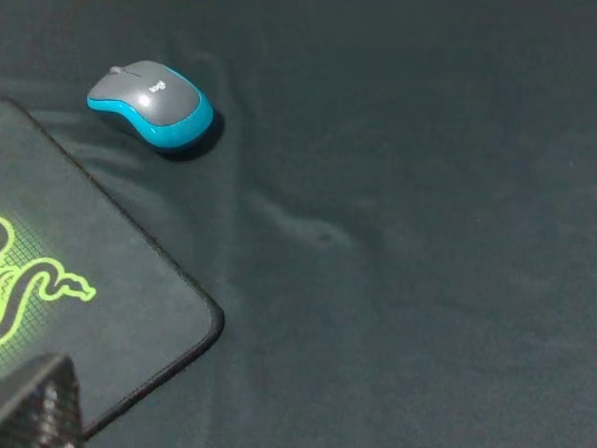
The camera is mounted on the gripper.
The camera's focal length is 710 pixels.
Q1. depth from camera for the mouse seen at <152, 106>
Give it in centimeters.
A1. approximately 46.7 centimeters

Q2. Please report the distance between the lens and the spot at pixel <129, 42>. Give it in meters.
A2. approximately 0.577 meters

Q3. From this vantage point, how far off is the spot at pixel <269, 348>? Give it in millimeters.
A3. approximately 391 millimeters

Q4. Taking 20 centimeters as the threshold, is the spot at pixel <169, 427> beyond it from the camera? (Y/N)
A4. Y

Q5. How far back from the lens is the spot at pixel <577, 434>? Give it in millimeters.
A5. approximately 350 millimeters

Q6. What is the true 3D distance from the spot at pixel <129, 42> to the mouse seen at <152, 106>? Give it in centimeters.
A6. approximately 13.6 centimeters

